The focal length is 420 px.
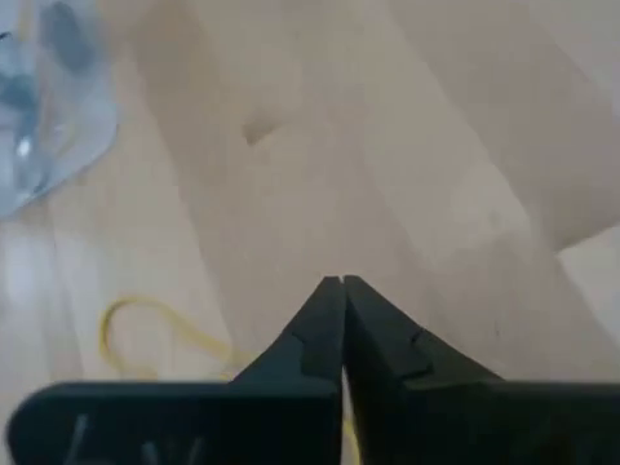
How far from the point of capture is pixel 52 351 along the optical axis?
24.0 centimetres

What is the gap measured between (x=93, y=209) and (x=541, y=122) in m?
0.242

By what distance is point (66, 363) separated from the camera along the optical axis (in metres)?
0.234

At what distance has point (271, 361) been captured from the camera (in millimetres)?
64

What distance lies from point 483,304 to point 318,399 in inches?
5.84

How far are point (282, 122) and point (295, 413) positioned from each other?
19.7 cm

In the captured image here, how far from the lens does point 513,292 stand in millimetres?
163

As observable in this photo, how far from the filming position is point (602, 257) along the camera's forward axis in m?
0.155

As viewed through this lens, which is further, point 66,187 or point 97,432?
point 66,187

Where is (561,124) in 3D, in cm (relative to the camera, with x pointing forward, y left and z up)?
(17.0, -10.1, 4.4)

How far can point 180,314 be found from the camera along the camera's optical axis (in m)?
0.214

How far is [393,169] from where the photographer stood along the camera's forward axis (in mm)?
190

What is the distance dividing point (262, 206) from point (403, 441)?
6.21 inches

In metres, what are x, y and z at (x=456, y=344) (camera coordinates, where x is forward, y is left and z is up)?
(0.166, -0.058, -0.044)

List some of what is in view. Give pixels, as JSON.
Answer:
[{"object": "yellow band", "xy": [168, 328]}]

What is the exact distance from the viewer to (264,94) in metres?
0.224

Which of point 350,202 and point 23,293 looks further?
point 23,293

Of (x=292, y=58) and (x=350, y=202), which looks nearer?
(x=350, y=202)
